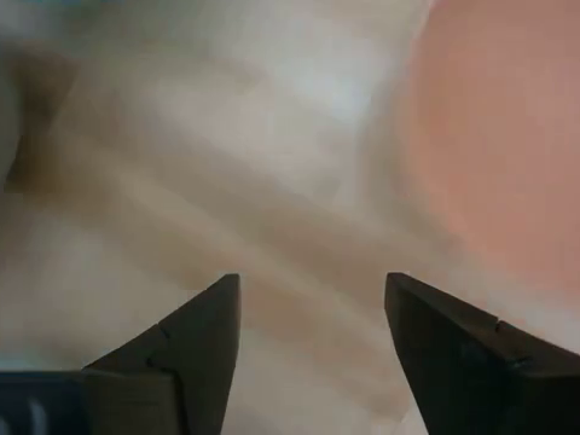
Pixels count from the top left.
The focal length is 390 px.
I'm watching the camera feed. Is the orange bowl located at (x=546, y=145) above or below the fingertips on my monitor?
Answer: In the photo, the orange bowl located at (x=546, y=145) is above the fingertips.
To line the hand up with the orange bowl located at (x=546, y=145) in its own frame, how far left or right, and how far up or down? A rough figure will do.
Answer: It's 13 centimeters right and 2 centimeters up in the gripper's frame.
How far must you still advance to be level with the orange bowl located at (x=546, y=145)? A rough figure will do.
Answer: That'd be 11 centimeters.
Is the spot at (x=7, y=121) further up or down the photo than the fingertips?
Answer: The spot at (x=7, y=121) is further up in the photo.
